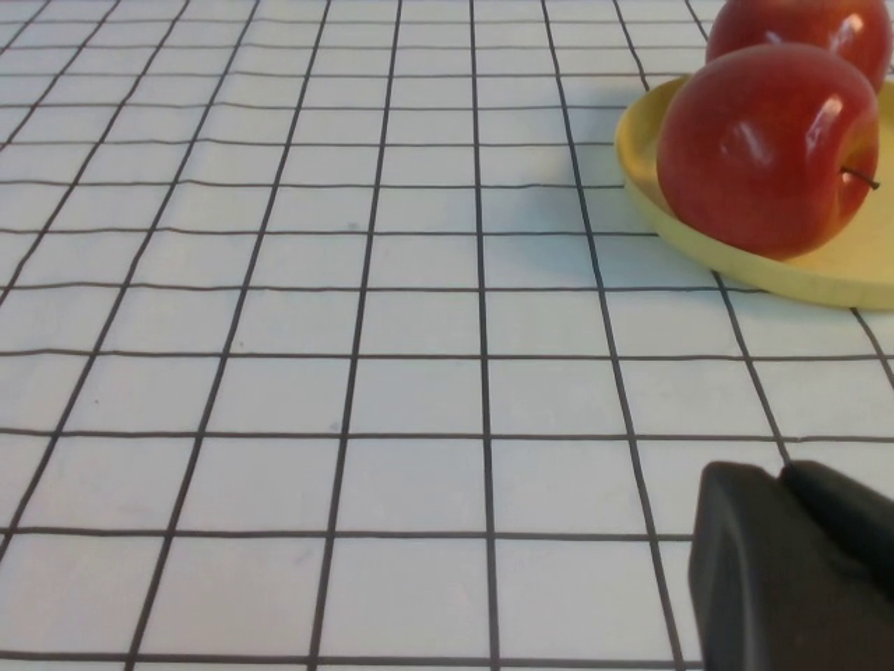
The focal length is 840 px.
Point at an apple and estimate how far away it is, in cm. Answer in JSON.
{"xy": [768, 147], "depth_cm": 31.1}
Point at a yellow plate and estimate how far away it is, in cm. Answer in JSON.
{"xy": [848, 273], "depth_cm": 34.0}
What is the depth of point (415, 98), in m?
0.465
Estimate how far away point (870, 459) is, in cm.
27.5
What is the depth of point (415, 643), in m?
0.232
